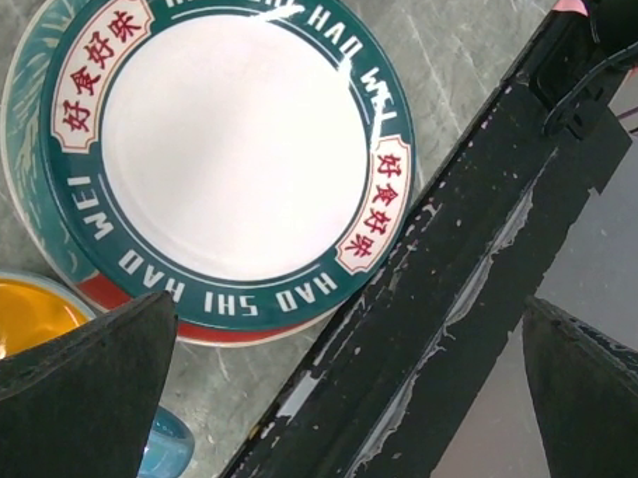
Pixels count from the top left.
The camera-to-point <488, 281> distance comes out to 43 cm.
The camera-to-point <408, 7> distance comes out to 42 cm.
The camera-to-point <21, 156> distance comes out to 29 cm.
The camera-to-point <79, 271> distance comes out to 30 cm.
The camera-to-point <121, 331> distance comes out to 12 cm.
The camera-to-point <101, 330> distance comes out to 12 cm.
